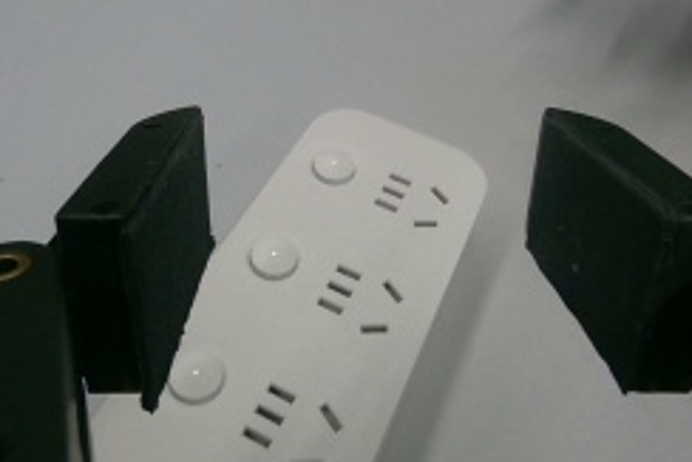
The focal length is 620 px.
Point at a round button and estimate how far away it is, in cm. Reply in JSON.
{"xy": [197, 372], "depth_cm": 15.9}
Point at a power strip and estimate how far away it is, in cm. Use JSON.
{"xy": [256, 443], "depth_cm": 15.0}
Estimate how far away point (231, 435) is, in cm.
15.1
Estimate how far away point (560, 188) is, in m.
0.10
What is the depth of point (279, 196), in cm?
20.2
